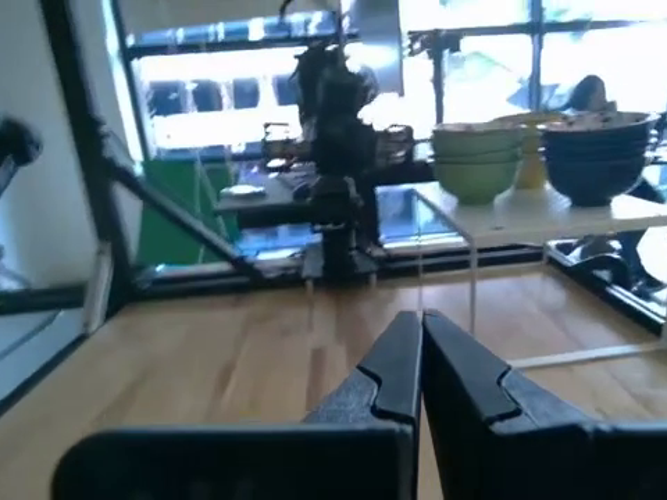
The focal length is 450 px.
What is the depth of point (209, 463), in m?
0.035
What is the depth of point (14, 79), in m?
2.404
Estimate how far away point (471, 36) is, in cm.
314.3
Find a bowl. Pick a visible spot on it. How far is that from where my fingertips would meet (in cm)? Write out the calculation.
Where the fingertips would meet: at (424, 328), depth ≈ 10.9 cm
Bowl: at (473, 181), depth ≈ 53.3 cm
Ahead = object depth - fingertip depth = 53.3 - 10.9 = 42.4 cm
Right of the fingertips ≈ 9.8 cm
Down from the fingertips ≈ -10.1 cm
Total distance = sqrt(ahead^2 + right^2 + down^2) = sqrt(42.4^2 + 9.8^2 + (-10.1)^2) = 44.7 cm
